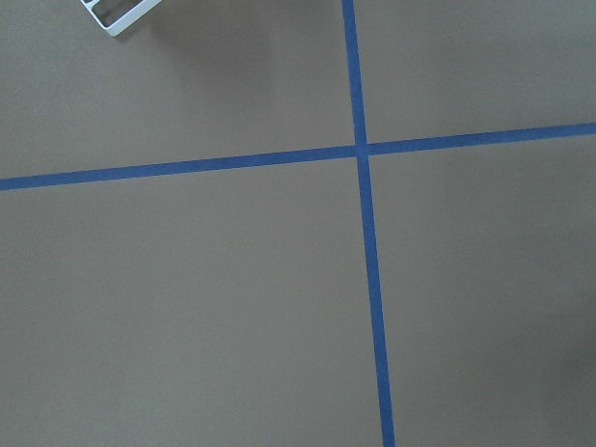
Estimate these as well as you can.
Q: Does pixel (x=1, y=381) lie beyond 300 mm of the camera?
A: yes
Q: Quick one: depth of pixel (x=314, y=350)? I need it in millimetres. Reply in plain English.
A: The camera sees pixel (x=314, y=350) at a depth of 376 mm.
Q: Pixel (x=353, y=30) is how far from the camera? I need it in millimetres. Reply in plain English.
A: The estimated depth of pixel (x=353, y=30) from the camera is 379 mm.
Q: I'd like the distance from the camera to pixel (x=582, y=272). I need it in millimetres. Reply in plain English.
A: The distance from the camera to pixel (x=582, y=272) is 371 mm.
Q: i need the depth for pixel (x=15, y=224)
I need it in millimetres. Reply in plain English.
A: Judging by eye, pixel (x=15, y=224) is 384 mm from the camera.
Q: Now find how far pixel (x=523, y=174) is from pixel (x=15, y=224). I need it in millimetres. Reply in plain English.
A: Pixel (x=15, y=224) and pixel (x=523, y=174) are 432 mm apart.
